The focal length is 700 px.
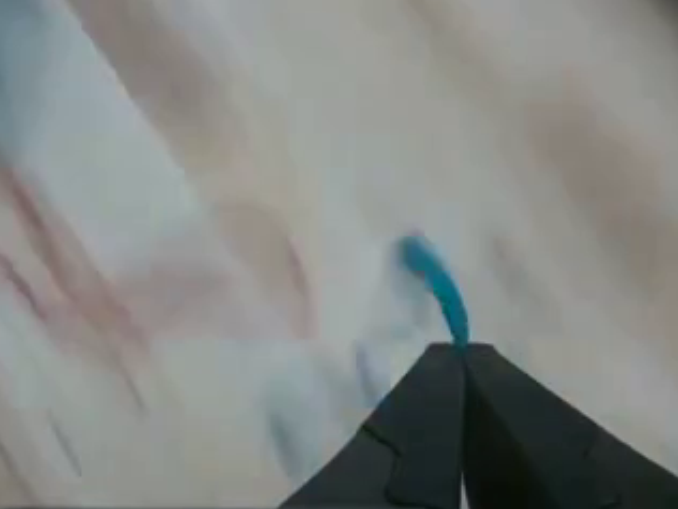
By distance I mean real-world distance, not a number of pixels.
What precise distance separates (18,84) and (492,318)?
0.210 m

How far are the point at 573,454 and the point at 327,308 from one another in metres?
0.198

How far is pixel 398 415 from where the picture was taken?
7.9cm

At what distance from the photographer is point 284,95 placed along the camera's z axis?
11.58 inches

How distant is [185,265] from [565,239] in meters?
0.151

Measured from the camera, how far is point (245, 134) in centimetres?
28.7

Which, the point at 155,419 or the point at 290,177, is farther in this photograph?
the point at 290,177

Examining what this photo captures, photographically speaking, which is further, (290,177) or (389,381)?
(290,177)

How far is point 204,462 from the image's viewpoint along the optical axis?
0.243 m

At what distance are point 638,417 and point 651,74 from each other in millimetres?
158

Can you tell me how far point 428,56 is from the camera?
1.000ft

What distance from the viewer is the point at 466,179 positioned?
28.6cm

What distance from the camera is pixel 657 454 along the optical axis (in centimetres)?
25.2

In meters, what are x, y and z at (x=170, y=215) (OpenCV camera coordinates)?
(-0.064, -0.015, 0.273)

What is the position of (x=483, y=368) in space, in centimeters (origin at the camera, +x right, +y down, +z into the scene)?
(2.0, 1.6, 9.4)

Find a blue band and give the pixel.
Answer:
(445,291)

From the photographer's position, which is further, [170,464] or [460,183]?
[460,183]

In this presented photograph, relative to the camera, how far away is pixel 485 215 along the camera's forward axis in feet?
0.920
